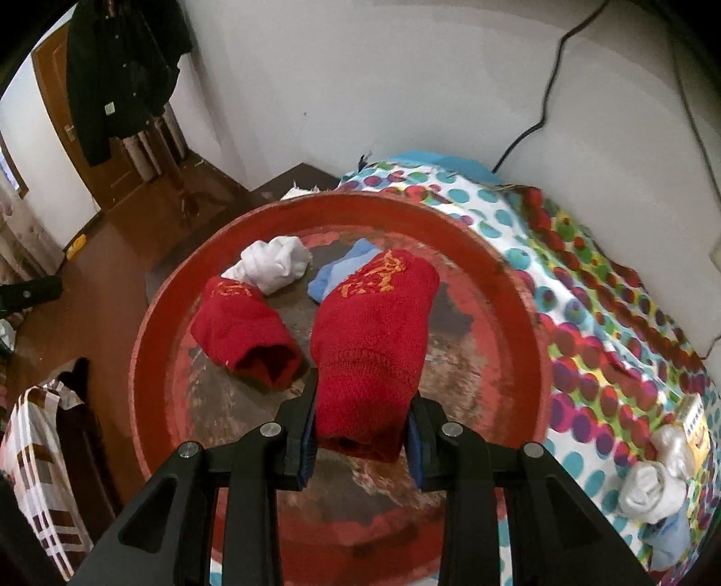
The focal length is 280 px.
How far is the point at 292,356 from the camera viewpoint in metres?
0.184

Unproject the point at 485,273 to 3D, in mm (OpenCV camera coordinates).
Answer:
(105, -27, 216)

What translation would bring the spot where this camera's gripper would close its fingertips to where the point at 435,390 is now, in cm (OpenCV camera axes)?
(5.3, 2.5, 6.0)

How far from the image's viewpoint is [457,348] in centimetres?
20.5

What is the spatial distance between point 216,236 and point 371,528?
0.280 metres

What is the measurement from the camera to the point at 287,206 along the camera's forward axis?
0.260 meters

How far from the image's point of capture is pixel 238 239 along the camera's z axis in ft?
0.839

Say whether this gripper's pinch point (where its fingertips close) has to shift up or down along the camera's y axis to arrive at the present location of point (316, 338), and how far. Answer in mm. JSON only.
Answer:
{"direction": "up", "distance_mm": 24}

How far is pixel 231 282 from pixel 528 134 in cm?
34.4

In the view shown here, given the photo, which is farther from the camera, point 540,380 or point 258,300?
point 258,300

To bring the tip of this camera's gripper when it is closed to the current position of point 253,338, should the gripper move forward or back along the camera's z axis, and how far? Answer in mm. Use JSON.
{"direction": "forward", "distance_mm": 28}

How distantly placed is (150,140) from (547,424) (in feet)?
4.574

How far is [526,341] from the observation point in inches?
6.84

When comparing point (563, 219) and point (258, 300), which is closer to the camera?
point (258, 300)

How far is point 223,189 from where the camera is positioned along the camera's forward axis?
1.386m

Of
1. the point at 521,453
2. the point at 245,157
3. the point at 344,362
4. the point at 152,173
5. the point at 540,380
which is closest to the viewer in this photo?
the point at 521,453

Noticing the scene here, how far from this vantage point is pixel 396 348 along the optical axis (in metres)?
0.092

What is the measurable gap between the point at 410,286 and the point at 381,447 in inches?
2.40

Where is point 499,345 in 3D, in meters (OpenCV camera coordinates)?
(0.112, 0.031, 0.200)

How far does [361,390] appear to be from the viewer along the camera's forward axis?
0.266 ft

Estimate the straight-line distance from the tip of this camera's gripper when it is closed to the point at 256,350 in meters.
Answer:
0.084

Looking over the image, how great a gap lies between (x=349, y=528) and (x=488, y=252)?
23.1 cm

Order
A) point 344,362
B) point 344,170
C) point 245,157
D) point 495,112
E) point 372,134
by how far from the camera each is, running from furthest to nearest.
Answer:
point 245,157 > point 344,170 > point 372,134 > point 495,112 > point 344,362

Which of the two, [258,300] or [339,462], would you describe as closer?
[339,462]

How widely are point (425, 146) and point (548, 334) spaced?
31.5cm

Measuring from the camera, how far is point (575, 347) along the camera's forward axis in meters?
0.193

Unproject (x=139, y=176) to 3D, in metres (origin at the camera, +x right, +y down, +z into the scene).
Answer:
(-1.968, -1.158, 1.670)
